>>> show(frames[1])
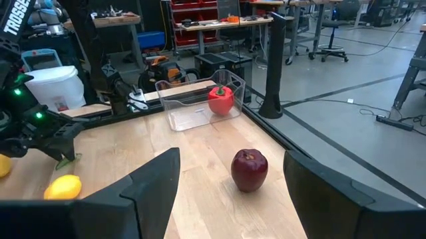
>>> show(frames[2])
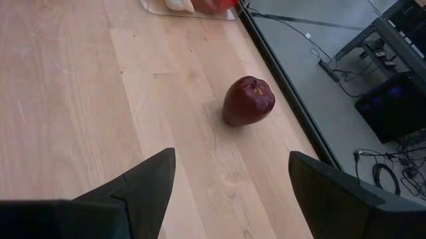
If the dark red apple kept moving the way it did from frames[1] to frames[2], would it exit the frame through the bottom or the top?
the top
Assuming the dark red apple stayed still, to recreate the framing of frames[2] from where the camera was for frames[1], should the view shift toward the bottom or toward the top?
toward the bottom
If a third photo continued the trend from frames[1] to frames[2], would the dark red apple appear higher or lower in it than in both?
higher
